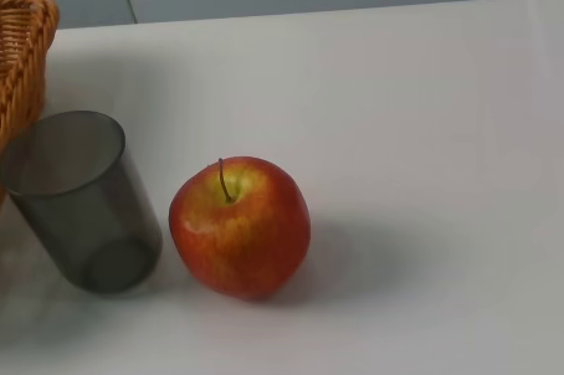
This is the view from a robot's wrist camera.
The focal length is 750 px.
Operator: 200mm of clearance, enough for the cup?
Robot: yep
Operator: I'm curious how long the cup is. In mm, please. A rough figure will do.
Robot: 111
